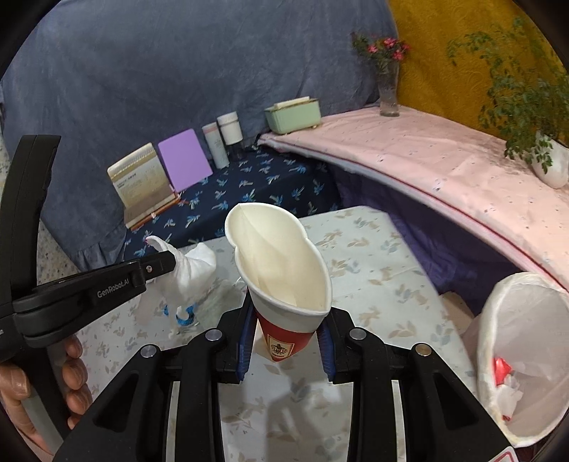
Question: Distance from camera to the squashed red-and-white paper cup: does it exceed 0.05 m? Reply YES or NO. Write 'null' for anything that's not in the picture.
Answer: YES

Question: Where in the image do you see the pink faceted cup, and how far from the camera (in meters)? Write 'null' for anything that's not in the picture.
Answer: null

Question: Could you figure out which of the point at (115, 235) and the point at (360, 140) is farther away?
Answer: the point at (115, 235)

